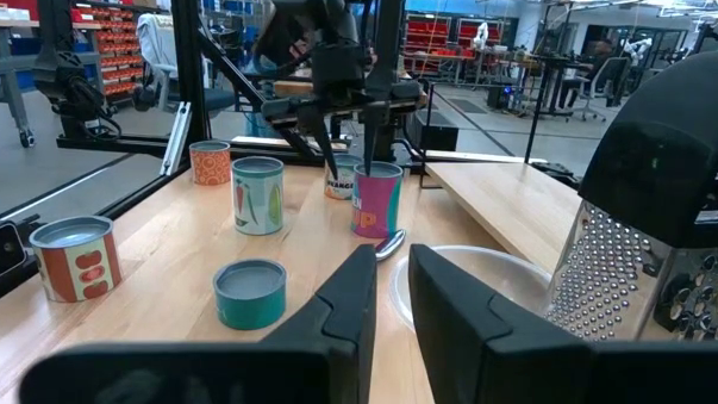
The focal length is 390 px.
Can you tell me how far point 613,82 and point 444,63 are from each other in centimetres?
167.8

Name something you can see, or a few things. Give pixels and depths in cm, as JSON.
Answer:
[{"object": "pink-labelled can", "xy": [376, 200], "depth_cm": 48.2}]

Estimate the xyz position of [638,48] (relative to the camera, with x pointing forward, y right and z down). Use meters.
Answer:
(3.687, 2.712, -1.488)

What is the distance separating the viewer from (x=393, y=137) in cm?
73.7

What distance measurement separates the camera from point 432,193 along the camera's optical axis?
66.9 centimetres

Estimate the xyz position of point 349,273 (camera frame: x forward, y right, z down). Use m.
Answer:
(0.083, -0.002, 0.015)

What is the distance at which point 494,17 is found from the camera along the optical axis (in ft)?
13.216

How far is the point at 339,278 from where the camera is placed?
0.081 metres

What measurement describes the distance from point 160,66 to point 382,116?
2827mm

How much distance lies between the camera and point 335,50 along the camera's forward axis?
0.384m

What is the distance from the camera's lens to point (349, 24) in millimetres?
436

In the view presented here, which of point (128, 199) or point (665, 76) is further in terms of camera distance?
point (128, 199)

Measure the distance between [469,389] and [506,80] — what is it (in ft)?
14.704

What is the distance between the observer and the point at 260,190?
47.1 cm

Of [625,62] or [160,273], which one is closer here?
[160,273]

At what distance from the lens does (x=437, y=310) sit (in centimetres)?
8.0

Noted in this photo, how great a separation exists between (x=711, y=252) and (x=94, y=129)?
964 millimetres
